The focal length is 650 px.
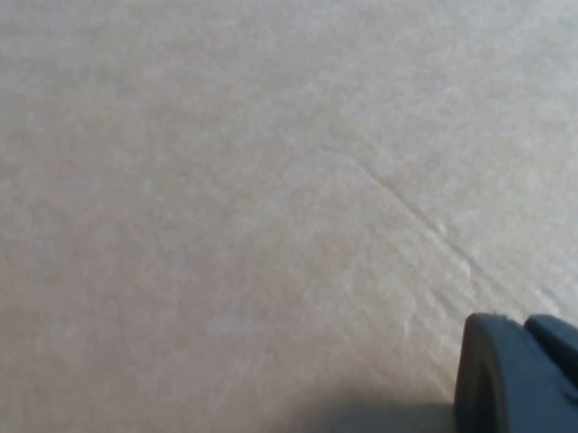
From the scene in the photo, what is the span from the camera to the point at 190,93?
6.58 inches

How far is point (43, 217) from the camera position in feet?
0.468

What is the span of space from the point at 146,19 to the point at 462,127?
0.294ft

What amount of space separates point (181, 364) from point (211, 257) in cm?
2.5

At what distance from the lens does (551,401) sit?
88 mm

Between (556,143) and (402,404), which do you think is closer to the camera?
(402,404)

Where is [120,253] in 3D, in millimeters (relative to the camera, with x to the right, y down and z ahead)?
(-36, 8, 139)

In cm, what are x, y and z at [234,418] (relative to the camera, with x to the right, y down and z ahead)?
(-1.0, 3.8, 12.2)

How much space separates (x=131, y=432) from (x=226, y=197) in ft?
0.182

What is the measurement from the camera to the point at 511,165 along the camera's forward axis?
16.3cm

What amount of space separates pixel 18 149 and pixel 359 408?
0.318 feet

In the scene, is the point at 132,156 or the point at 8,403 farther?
the point at 132,156

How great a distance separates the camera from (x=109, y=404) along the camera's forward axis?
121 mm

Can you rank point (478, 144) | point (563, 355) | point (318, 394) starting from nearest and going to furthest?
point (563, 355) < point (318, 394) < point (478, 144)

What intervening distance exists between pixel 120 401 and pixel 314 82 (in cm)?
9.5

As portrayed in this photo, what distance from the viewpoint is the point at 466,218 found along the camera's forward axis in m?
0.153

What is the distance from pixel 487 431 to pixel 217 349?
5.3 centimetres

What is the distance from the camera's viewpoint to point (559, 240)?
0.496ft

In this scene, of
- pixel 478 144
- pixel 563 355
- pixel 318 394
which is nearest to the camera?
pixel 563 355

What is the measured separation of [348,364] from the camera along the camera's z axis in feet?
0.426

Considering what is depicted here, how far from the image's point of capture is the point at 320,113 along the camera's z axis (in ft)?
0.548

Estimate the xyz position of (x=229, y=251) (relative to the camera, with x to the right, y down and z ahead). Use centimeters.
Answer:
(-1.3, 0.8, 14.2)

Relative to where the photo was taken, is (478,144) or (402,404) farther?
(478,144)
